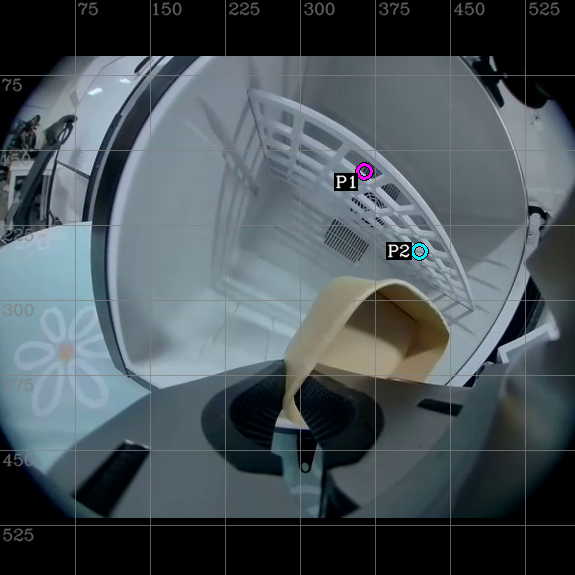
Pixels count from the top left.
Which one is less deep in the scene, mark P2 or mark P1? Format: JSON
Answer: {"result": "mark P2"}
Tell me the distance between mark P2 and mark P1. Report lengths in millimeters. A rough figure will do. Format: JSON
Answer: {"result_mm": 175}
